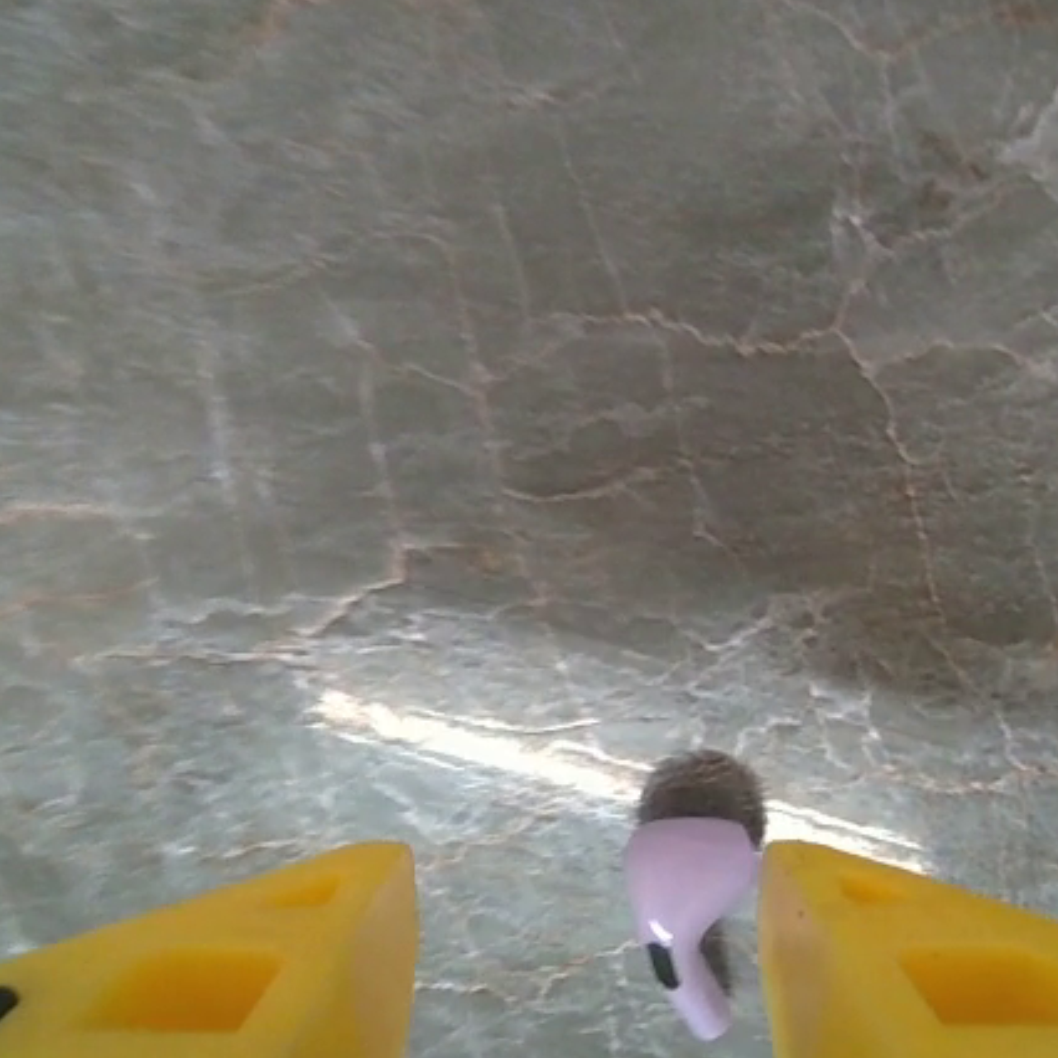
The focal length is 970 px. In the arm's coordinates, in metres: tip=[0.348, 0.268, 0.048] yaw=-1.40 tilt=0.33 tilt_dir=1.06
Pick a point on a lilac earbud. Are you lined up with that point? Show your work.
Lilac earbud: pixel (686, 912)
Where the gripper would land: (645, 746)
Gap right in the image ~ 0.006 m
Gap up in the image ~ -0.016 m
Image right, in the arm's axes = (cos(yaw), sin(yaw)) = (cos(-1.40), sin(-1.40)) = (0.170, -0.985)
Image up, in the arm's axes = (-sin(yaw), cos(yaw)) = (0.985, 0.170)
Move = gap right * image right + gap up * image up = 0.006 * (0.170, -0.985) + (-0.016) * (0.985, 0.170) = (-0.015, -0.009) m
New position = tip + move = (0.348, 0.268) + (-0.015, -0.009) = (0.333, 0.259) m
Length of the move = sqrt((-0.015)**2 + (-0.009)**2) = 0.017 m
Lined up (within 0.02 m)? 0.017 < 0.02, so yes
